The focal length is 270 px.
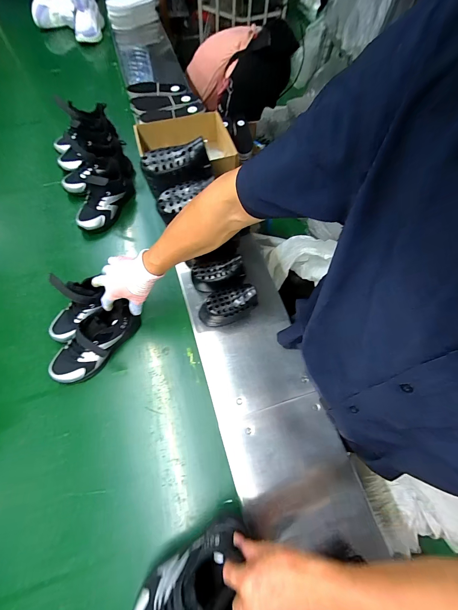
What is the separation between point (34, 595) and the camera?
1.544 feet

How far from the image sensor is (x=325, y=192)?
0.278 metres

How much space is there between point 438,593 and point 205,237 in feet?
1.596

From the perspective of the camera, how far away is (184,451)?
571 millimetres

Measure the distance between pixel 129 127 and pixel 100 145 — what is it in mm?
253

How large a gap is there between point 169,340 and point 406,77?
613 millimetres

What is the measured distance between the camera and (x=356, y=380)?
348 millimetres

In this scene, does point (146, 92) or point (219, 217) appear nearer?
point (219, 217)

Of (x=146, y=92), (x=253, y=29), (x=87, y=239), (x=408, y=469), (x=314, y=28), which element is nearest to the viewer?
(x=408, y=469)

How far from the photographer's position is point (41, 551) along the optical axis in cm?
49.6

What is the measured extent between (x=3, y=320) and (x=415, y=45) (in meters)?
0.890

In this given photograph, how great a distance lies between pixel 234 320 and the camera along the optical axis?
0.669 meters

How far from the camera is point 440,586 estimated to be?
269mm

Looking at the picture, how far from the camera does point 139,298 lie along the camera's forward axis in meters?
0.542

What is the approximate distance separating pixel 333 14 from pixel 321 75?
26.7 centimetres

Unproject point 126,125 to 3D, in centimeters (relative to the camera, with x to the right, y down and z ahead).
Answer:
(-40.3, -70.4, 105.0)

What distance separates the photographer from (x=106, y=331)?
23.35 inches

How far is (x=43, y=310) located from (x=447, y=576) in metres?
0.858

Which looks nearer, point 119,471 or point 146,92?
point 119,471

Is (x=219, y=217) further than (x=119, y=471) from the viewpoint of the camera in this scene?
No

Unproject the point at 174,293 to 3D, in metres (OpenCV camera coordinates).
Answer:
(-0.143, -0.030, 0.708)

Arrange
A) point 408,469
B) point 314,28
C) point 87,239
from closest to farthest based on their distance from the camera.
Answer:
1. point 408,469
2. point 87,239
3. point 314,28

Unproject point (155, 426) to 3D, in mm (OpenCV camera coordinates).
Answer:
(-161, 267, 592)
